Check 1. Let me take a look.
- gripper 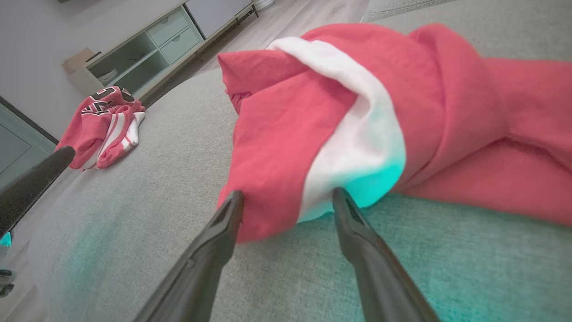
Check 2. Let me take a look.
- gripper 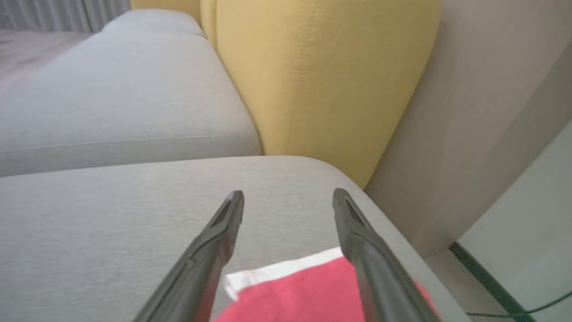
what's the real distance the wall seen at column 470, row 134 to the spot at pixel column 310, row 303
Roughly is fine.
About 44 centimetres.
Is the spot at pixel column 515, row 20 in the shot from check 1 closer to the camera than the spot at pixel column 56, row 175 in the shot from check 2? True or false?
True.
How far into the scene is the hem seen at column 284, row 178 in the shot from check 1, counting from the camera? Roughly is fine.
About 10 centimetres.
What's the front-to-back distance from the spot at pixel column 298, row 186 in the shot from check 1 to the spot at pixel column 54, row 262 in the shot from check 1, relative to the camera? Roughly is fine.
About 14 centimetres.
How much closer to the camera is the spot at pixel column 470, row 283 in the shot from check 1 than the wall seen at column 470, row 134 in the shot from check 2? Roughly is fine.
35 centimetres.
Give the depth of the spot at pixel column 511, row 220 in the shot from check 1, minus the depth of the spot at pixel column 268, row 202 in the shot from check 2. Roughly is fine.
-19 centimetres.
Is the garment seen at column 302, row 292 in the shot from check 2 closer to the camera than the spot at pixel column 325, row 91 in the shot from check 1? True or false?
False.
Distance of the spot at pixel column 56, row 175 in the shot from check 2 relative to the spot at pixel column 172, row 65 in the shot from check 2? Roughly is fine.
About 53 centimetres.
